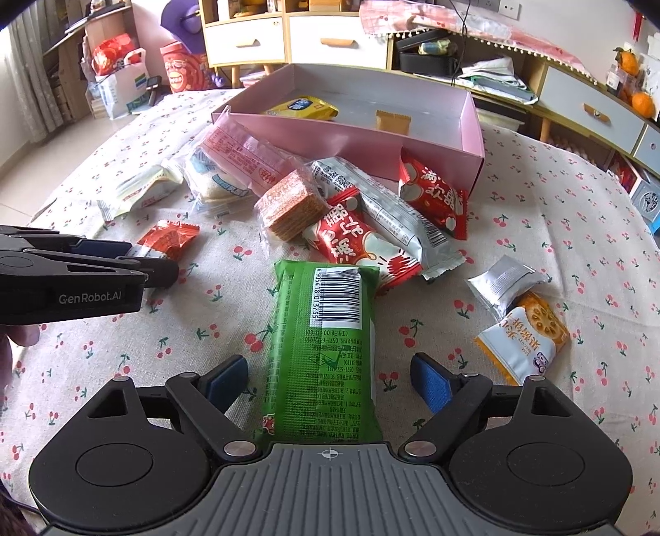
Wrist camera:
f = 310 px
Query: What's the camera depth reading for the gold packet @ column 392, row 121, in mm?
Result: 298 millimeters
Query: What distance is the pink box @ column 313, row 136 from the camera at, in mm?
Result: 242 millimeters
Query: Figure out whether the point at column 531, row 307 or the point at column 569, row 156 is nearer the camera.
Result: the point at column 531, row 307
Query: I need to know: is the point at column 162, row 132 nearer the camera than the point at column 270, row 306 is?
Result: no
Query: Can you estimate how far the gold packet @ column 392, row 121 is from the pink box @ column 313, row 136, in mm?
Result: 112 millimeters
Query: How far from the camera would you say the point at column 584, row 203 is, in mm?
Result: 259 millimeters
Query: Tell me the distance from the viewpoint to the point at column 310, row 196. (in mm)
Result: 183 millimeters
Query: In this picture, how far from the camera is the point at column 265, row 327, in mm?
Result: 170 millimeters
